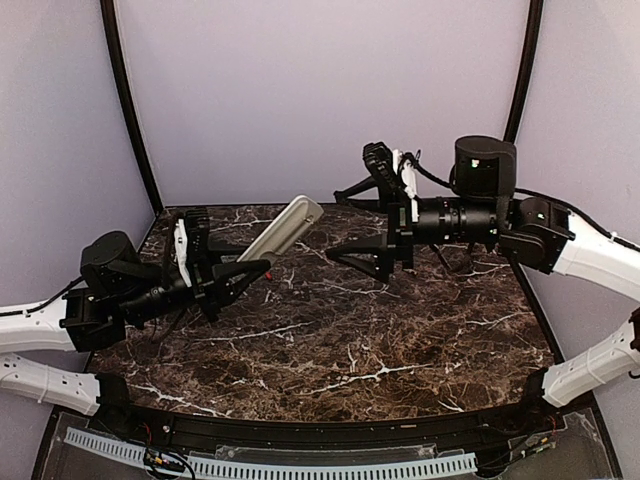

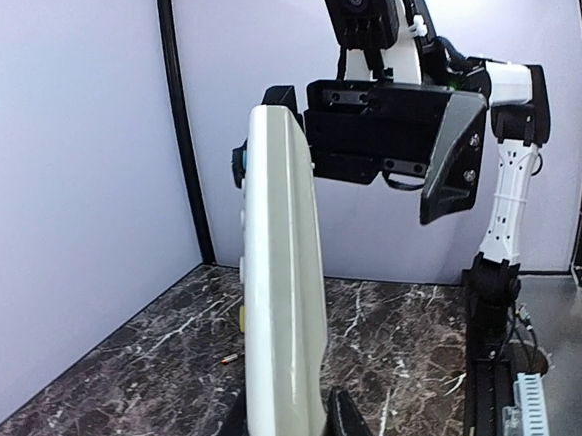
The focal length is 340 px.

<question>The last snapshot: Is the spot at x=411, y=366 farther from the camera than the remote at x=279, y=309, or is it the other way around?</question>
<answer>The spot at x=411, y=366</answer>
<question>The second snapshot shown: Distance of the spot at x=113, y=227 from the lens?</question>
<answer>72.1 centimetres</answer>
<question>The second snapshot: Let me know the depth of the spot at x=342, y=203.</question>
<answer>82.0 centimetres</answer>
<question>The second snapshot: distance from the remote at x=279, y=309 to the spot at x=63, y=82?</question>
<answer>75.1 centimetres</answer>
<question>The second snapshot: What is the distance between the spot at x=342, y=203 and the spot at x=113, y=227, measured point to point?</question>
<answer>54.6 centimetres</answer>
